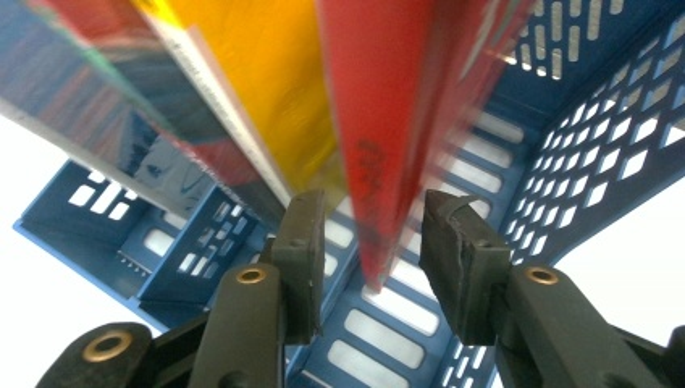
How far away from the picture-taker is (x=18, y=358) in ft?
0.815

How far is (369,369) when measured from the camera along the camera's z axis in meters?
0.238

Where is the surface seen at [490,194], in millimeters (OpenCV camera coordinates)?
(115, 0, 271)

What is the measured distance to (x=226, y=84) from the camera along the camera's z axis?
9.6cm

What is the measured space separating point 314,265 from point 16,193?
0.335 metres

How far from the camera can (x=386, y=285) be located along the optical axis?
0.831 feet

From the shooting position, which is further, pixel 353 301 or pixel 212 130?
pixel 353 301

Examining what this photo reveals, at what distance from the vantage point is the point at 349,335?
244 millimetres

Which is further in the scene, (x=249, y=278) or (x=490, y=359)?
(x=490, y=359)

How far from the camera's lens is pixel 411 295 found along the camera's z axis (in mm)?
250

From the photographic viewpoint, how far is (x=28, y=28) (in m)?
0.120

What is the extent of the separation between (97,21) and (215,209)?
138 millimetres

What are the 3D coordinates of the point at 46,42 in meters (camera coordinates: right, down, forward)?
(-0.106, -0.054, 0.125)

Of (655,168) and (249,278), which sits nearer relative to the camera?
(249,278)

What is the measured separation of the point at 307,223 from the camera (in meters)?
0.083

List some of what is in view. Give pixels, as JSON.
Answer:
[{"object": "thin red book", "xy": [388, 122]}]

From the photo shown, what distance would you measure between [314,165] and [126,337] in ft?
0.446

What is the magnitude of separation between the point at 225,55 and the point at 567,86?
242mm
